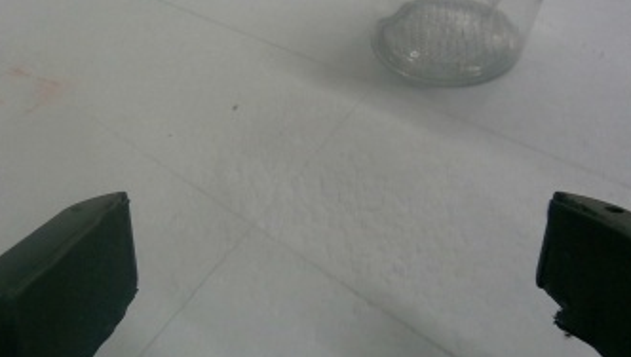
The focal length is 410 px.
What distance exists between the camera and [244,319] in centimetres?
14.5

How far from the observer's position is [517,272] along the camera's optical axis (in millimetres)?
148

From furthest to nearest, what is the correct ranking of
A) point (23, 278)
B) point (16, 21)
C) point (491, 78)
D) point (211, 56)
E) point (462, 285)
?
point (16, 21) → point (211, 56) → point (491, 78) → point (462, 285) → point (23, 278)

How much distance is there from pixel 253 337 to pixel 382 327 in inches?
1.75

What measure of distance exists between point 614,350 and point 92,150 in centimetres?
20.7

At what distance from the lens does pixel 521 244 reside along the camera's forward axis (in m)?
0.154

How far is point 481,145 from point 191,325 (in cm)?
13.8

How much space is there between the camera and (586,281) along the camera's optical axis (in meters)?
0.080

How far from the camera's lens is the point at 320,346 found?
138 mm

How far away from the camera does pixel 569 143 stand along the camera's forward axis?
177 millimetres

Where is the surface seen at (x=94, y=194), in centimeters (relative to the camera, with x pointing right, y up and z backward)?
(-10.0, -0.7, -18.1)

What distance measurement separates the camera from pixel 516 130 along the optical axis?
0.183 meters

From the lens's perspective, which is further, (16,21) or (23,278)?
(16,21)

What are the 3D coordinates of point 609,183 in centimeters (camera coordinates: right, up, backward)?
(11.5, -0.2, -16.6)

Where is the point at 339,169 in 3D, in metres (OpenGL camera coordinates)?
(0.010, 0.004, -0.179)

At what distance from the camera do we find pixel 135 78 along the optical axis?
223mm

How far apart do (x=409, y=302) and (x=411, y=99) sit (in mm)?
97

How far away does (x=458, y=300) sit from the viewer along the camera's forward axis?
144mm

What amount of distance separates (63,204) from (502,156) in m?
0.192

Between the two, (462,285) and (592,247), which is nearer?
(592,247)

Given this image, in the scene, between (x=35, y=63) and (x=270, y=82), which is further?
(x=35, y=63)

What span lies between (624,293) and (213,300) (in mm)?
122

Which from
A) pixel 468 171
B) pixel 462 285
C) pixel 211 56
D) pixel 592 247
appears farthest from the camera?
pixel 211 56
